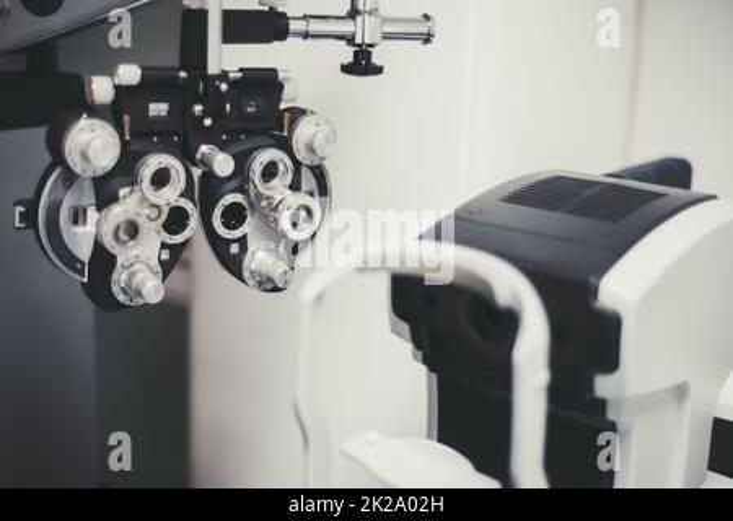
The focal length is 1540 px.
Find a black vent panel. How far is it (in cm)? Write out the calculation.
Location: (583, 197)
Endpoints: (505, 196), (665, 196)
Size in the image = 665 - 505 = 160 px
Physical size ~ 12.8 cm
Depth = focal length * physical size / size in the image = 1540 * 12.8 / 160 = 123.2 cm
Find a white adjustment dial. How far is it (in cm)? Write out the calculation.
Location: (92, 147)
Endpoints: (87, 118), (96, 176)
Size in the image = sqrt((96 - 87)**2 + (176 - 118)**2) = 59 px
Physical size ~ 5.1 cm
Depth = focal length * physical size / size in the image = 1540 * 5.1 / 59 = 133.1 cm
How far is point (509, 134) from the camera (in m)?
1.732
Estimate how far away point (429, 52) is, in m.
1.665
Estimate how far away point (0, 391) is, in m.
1.555
